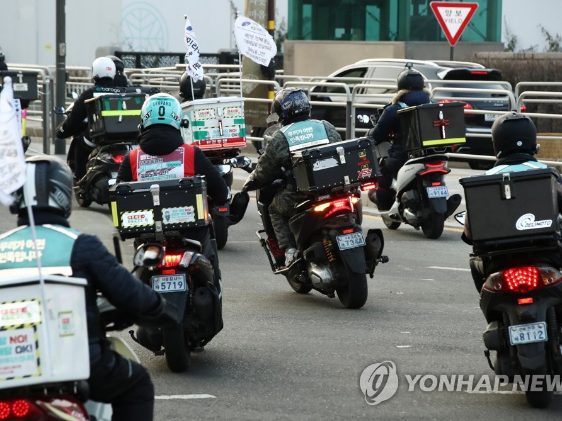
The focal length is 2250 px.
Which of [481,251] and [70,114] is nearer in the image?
[481,251]

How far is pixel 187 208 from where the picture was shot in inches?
511

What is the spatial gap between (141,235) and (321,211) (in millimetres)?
4158

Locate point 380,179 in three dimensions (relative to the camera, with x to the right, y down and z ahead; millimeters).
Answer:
(1112, -351, 25036)

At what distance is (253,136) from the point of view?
39.1m

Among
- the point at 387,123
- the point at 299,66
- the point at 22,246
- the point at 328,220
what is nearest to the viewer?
the point at 22,246

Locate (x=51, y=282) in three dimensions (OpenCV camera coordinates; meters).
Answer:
(-0.77, 0.24, 7.52)

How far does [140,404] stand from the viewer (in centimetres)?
847

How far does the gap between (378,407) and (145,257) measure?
10.8 feet

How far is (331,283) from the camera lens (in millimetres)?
16830

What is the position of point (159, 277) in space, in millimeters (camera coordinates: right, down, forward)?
(-695, 384, 12810)

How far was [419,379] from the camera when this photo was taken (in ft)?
42.8

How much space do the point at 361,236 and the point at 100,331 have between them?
27.6ft

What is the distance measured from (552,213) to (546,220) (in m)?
0.05

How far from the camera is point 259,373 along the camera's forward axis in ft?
44.2

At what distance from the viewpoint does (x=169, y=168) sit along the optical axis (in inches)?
544

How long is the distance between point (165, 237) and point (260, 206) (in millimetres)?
5637

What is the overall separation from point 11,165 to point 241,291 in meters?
11.4

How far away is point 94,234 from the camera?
8.59m

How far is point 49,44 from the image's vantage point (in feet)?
219

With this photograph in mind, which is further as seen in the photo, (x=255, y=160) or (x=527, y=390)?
(x=255, y=160)

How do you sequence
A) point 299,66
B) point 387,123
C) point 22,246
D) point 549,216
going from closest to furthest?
point 22,246, point 549,216, point 387,123, point 299,66

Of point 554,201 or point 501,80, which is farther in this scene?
point 501,80
